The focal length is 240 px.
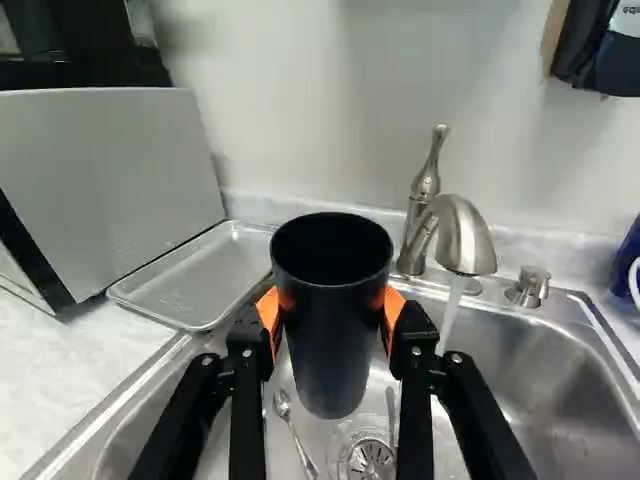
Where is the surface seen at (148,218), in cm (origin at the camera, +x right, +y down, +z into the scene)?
(-34.1, -6.0, 44.9)

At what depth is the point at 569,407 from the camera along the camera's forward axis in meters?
0.34

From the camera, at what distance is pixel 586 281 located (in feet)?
1.44

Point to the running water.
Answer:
(449, 311)

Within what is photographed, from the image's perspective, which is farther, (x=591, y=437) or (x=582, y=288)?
(x=582, y=288)

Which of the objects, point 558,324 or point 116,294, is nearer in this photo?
point 558,324

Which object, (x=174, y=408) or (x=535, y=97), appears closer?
(x=174, y=408)

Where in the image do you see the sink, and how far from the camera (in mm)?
(509, 349), 407 mm

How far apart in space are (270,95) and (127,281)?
46.0 centimetres

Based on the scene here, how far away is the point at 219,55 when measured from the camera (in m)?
0.50

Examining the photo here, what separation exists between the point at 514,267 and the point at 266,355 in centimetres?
53.0

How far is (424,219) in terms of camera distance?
0.35m

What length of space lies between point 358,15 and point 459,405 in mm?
543

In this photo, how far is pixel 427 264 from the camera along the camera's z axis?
0.50 m

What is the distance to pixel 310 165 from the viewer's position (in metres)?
0.55

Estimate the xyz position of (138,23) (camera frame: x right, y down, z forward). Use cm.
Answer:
(-33.2, -39.6, 39.9)

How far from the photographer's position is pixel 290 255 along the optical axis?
0.18m

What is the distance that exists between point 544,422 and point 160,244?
2.512ft

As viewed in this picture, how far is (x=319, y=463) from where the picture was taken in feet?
1.31
